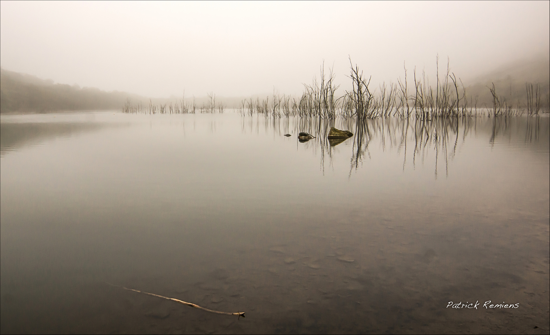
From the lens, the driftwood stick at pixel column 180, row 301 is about 11 ft away.
